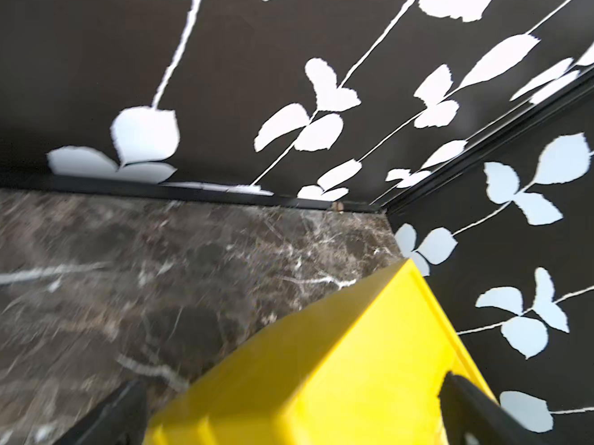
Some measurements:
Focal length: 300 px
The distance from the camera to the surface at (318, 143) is 0.479 m.
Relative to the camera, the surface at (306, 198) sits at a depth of 0.634 m.
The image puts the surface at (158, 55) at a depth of 0.274 m.
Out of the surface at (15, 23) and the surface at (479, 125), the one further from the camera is the surface at (479, 125).
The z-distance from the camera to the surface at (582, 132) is 0.591 m.
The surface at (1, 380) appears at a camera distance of 0.231 m.
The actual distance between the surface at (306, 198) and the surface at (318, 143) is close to 0.171 m.
